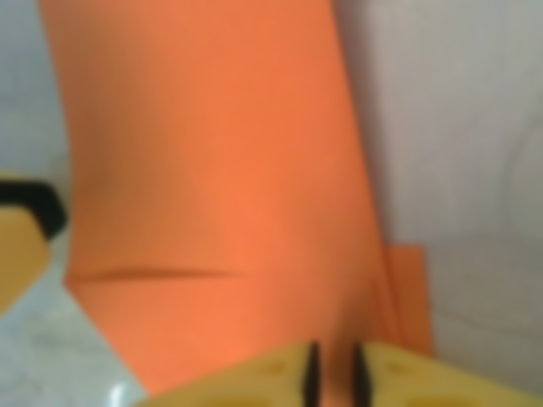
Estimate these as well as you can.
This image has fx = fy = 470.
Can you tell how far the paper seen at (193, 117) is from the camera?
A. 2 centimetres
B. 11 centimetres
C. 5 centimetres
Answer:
B
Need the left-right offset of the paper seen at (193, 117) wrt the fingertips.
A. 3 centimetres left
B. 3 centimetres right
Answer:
A
